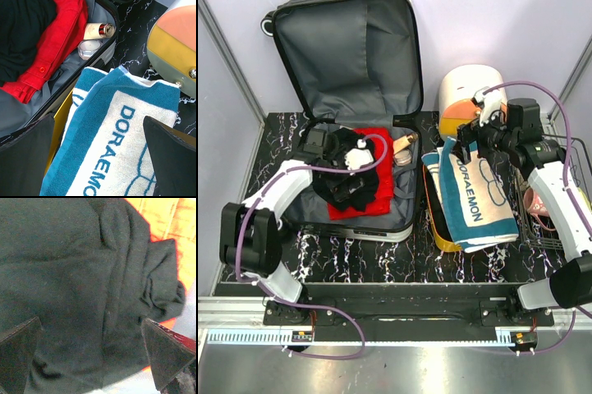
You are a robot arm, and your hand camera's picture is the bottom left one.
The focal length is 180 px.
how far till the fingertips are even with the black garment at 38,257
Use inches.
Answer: The black garment at 38,257: 0.9in.
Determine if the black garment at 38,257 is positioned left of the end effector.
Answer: Yes.
